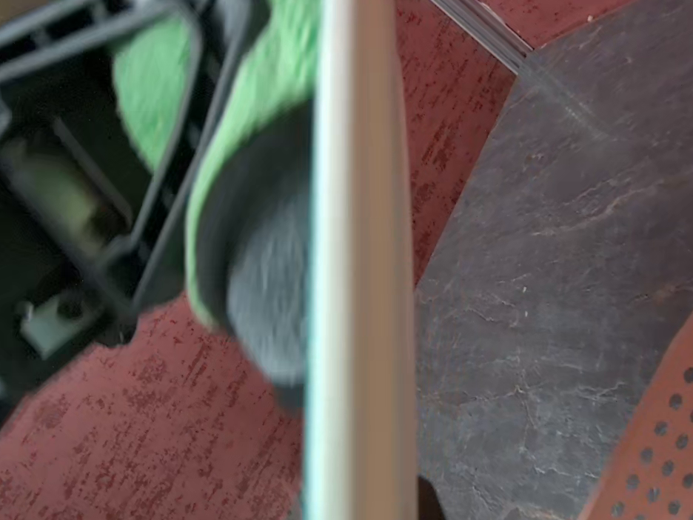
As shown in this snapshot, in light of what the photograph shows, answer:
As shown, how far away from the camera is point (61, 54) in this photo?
0.326ft

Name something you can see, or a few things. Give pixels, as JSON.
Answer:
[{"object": "striped plate", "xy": [362, 177]}]

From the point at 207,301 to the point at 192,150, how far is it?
1.27 inches

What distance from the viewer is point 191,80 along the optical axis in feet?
0.293

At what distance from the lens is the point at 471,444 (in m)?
0.480

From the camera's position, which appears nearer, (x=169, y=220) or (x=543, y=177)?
(x=169, y=220)

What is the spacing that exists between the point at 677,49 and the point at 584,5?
241 millimetres

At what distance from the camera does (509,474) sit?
0.422m

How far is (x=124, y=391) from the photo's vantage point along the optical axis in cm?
68.6

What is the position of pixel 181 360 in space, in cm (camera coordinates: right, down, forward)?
(-22.0, 12.4, 70.5)

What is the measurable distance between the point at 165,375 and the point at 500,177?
0.517m

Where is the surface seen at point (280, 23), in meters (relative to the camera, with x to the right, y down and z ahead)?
(-0.010, -0.037, 0.081)

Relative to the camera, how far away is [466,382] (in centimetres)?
52.9

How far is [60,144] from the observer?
116 millimetres

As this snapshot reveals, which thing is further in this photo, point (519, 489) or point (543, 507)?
point (519, 489)

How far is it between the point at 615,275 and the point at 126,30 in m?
0.422

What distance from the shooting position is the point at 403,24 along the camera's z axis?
764 millimetres
